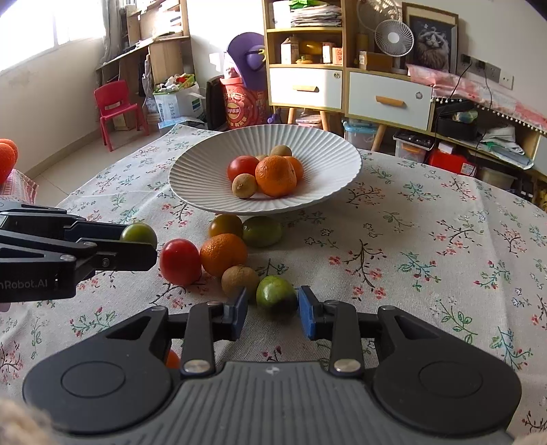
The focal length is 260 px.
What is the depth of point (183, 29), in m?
1.302
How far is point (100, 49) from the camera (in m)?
1.504
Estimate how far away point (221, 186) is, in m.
0.277
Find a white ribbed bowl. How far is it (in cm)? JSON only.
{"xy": [331, 163], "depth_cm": 27.6}
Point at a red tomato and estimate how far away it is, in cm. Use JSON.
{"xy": [179, 257], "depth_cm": 17.7}
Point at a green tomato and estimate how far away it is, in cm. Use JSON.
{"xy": [139, 232], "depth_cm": 14.9}
